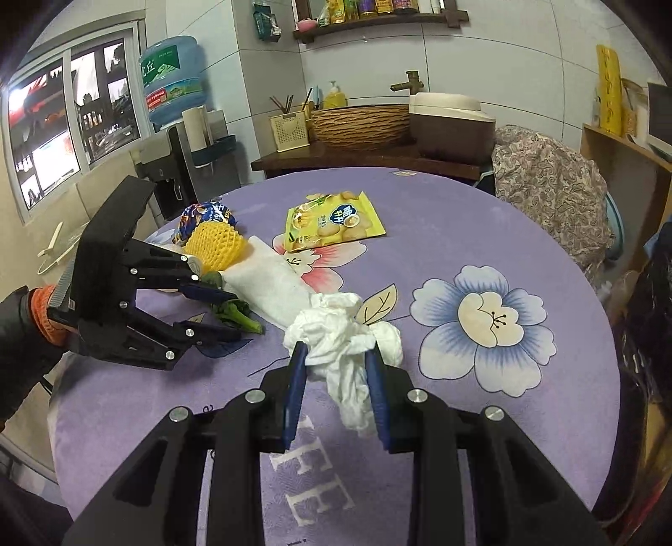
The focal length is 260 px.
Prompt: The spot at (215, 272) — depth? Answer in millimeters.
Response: ~277mm

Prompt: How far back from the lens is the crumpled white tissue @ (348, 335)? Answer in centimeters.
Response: ~10.7cm

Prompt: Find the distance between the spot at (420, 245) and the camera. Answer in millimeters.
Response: ~286mm

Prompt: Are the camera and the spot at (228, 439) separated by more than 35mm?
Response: yes

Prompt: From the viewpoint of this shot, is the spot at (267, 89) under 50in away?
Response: yes

